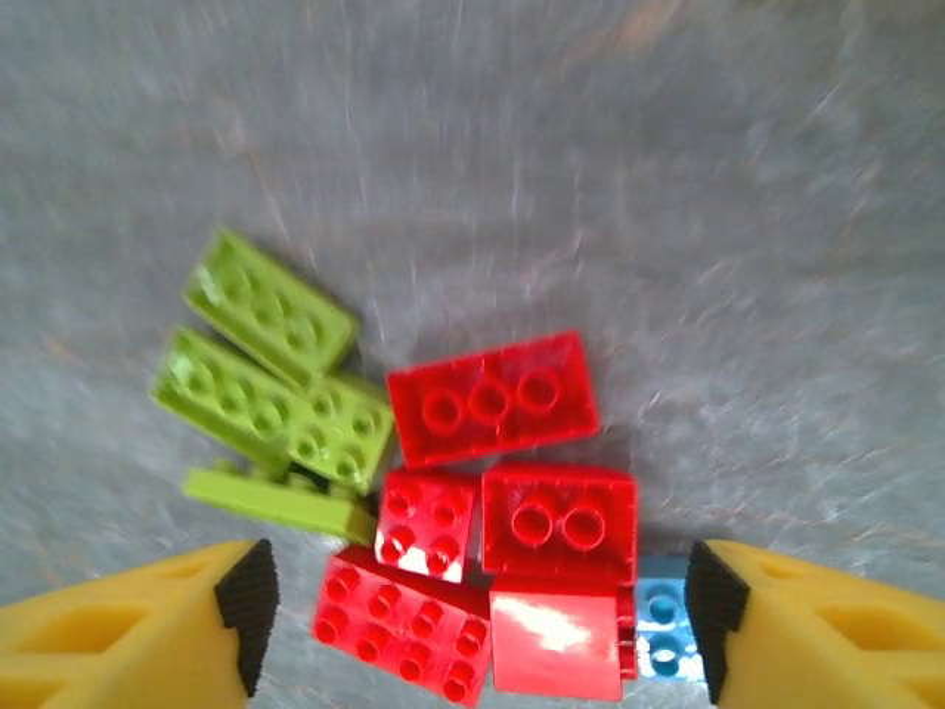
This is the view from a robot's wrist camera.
Operator: If the photo is rotated 90 degrees clockwise, which ends up farther left: the uppermost red brick at <492, 398> or the blue brick at <662, 628>?
Robot: the blue brick
Operator: To touch the uppermost red brick at <492, 398> and then the blue brick at <662, 628>, should the gripper travel to the right or left?
Robot: right
Operator: If the uppermost red brick at <492, 398> were moved to the other side of the blue brick at <662, 628>, which way would it travel in the picture, right or left?
Robot: right
